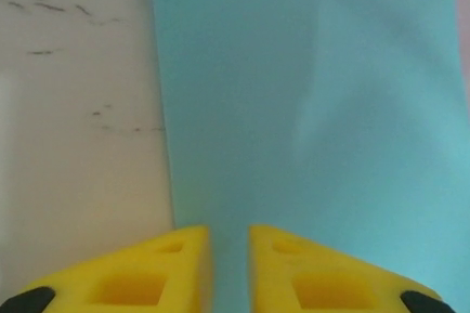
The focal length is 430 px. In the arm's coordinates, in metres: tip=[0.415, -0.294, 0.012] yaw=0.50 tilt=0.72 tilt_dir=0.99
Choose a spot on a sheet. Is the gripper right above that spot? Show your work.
Sheet: pixel (312, 72)
Spot straight below the gripper: (227, 245)
Error right in the picture ≈ 0.024 m
Error up in the picture ≈ 0.038 m
Picture right, in the arm's axes = (cos(yaw), sin(yaw)) = (cos(0.50), sin(0.50)) = (0.878, 0.479)
Picture up, in the arm's axes = (-sin(yaw), cos(yaw)) = (-0.479, 0.878)
Move = error right * picture right + error up * picture up = 0.024 * (0.878, 0.479) + 0.038 * (-0.479, 0.878) = (0.003, 0.045) m
Goal = tip + move = (0.415, -0.294) + (0.003, 0.045) = (0.418, -0.249) m
Distance to move = sqrt(0.003^2 + 0.045^2) = 0.045 m
Lined up (within 0.02 m)? 0.045 >= 0.02, so no
